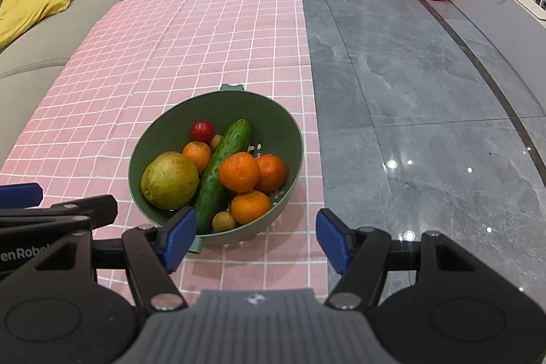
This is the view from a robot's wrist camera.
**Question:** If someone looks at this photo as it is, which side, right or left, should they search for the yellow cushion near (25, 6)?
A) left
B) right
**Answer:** A

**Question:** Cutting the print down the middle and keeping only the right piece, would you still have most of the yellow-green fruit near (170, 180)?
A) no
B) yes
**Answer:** A

